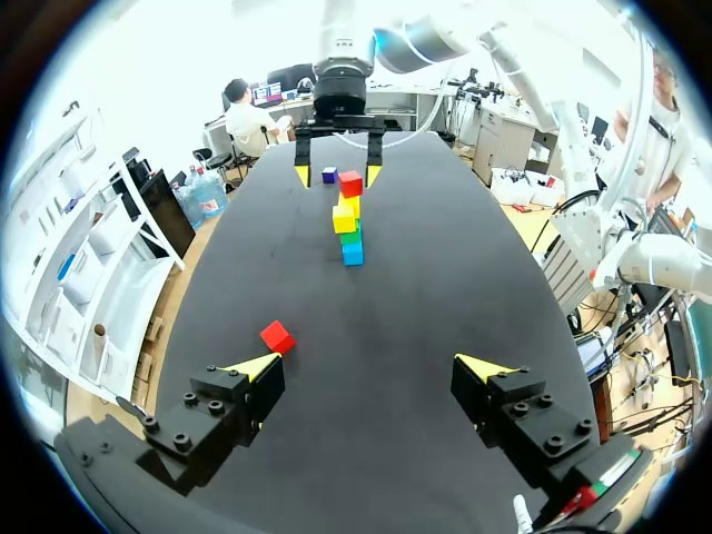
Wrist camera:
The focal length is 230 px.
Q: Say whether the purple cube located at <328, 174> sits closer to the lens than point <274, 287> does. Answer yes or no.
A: No.
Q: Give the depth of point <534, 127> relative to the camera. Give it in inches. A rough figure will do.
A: 56 inches.
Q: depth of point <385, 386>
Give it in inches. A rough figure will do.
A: 10 inches.
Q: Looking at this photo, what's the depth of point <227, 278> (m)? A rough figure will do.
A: 0.37 metres.
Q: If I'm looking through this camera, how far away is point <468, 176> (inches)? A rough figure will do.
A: 23 inches.
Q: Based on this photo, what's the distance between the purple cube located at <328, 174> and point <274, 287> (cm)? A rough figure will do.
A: 32 centimetres.
